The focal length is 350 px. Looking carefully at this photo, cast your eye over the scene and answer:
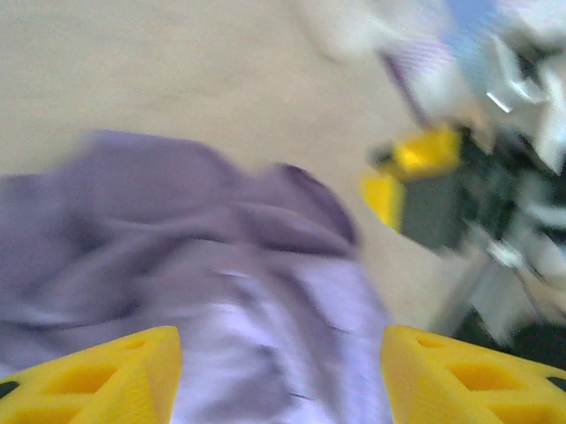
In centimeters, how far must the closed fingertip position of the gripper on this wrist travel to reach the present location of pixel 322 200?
30.0

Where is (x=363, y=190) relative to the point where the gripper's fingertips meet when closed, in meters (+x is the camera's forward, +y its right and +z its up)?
(0.142, 0.057, 0.051)

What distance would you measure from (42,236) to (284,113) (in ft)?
0.943

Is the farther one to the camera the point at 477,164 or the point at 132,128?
the point at 132,128

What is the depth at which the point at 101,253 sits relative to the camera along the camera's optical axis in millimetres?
214

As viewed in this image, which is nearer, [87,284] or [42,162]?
[87,284]

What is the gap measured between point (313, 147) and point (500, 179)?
256mm

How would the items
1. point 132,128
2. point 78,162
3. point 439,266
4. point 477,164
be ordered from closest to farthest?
point 477,164
point 78,162
point 132,128
point 439,266

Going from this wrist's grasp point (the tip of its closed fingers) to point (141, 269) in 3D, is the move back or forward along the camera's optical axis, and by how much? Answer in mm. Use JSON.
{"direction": "forward", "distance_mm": 123}

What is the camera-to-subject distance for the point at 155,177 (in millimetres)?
263

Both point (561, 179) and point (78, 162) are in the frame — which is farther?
point (78, 162)

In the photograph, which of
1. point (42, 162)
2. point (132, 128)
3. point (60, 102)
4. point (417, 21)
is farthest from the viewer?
point (417, 21)

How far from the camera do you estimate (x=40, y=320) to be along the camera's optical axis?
0.200 metres

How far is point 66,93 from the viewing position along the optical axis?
27.5cm

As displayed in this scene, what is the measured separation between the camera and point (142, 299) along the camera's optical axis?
20.7 cm

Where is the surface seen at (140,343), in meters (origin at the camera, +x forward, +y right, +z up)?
(0.080, -0.032, -0.030)

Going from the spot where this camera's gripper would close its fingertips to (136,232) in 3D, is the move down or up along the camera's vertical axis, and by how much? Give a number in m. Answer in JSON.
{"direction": "up", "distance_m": 0.023}

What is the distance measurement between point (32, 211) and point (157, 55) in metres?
0.201

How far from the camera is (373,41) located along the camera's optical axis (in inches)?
17.71

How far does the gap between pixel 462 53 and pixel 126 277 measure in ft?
2.102

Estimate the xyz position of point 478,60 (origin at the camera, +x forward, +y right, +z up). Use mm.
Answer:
(579, 337, 258)

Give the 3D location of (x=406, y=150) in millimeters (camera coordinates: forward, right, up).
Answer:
(264, 98, 48)

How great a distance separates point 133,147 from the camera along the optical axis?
245 millimetres

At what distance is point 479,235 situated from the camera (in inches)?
8.22

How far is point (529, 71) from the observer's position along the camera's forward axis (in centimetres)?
18.2

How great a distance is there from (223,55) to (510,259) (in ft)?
1.118

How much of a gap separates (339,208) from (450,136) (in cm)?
16.1
